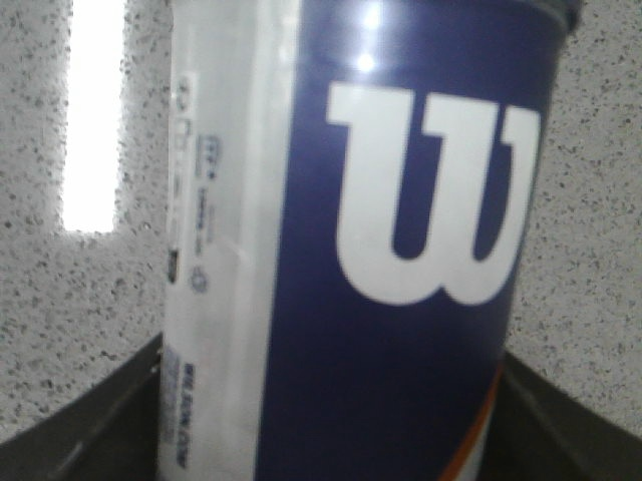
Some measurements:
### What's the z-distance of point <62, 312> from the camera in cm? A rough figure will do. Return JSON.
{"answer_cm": 19}

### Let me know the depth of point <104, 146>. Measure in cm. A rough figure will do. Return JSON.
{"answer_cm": 18}

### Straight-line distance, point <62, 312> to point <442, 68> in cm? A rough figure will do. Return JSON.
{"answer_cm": 17}

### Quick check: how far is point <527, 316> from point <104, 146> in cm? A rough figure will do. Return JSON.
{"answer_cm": 20}

